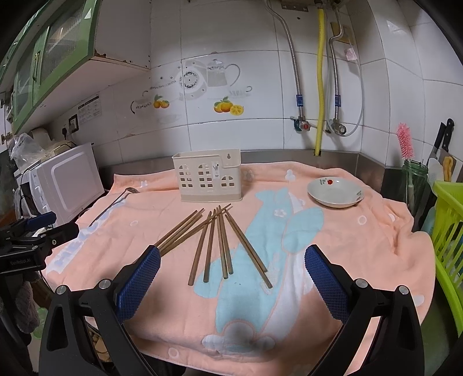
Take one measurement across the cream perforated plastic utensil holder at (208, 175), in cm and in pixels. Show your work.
True size ≈ 18.9 cm
Edges: (177, 178), (240, 174)
Size in pixels = √((240 − 177)² + (178 − 174)²) = 63 px
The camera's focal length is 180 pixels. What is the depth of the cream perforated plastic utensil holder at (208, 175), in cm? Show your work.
Distance from the camera = focal length × true size / size in pixels = 180 × 18.9 / 63 = 54.0 cm
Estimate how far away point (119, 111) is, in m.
0.565
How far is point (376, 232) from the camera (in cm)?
30.0
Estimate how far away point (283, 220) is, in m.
0.422
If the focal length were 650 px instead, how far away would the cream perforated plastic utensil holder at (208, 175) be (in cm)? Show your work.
Distance from the camera = focal length × true size / size in pixels = 650 × 18.9 / 63 = 195.0 cm
